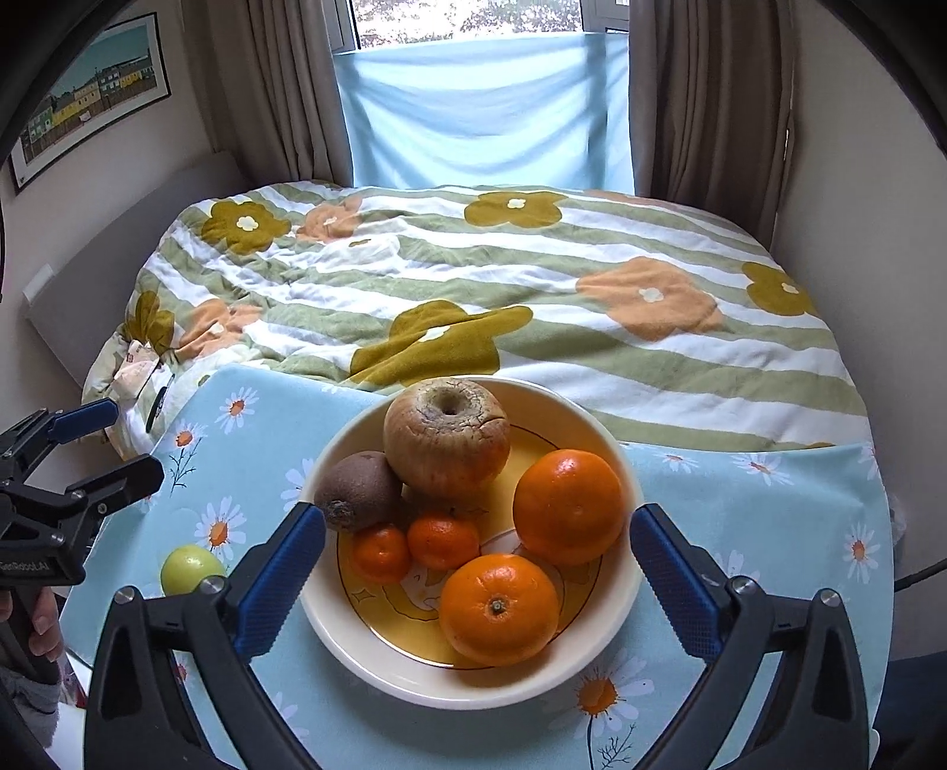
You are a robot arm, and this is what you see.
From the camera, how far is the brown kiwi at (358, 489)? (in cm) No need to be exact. roughly 18 cm
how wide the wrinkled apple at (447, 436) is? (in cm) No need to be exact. roughly 7 cm
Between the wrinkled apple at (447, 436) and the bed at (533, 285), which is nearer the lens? the wrinkled apple
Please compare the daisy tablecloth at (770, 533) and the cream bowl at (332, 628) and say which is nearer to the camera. the cream bowl
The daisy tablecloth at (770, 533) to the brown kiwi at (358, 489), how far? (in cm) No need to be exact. roughly 27 cm
